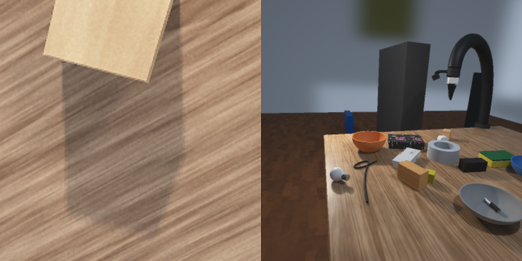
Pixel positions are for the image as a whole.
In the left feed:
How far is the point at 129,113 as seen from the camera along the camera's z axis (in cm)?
30.3

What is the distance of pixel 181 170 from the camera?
31.3 cm

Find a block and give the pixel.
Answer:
(113, 0)

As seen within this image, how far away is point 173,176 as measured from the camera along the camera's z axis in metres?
0.315

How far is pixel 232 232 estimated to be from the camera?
32.6cm

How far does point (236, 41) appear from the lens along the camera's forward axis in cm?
28.7
